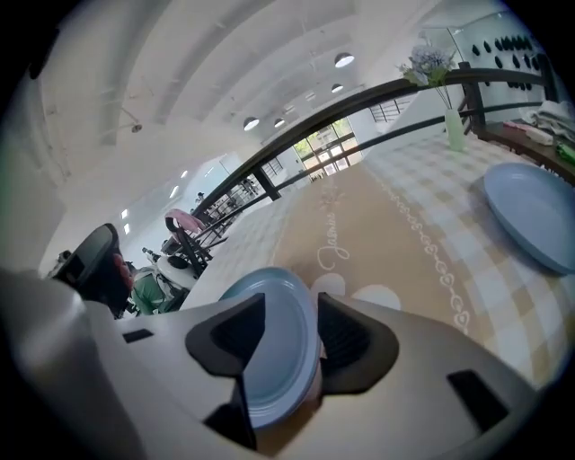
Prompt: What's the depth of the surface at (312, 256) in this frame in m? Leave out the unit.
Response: 0.28

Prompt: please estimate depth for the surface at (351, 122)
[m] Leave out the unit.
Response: 5.45

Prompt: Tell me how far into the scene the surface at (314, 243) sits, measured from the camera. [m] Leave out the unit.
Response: 0.30

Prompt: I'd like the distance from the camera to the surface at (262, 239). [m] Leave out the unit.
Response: 0.47

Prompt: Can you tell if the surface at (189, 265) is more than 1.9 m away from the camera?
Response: Nope

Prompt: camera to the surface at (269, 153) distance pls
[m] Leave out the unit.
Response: 0.68

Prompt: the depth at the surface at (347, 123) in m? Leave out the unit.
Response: 5.85

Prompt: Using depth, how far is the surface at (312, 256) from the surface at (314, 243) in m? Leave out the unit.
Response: 0.04

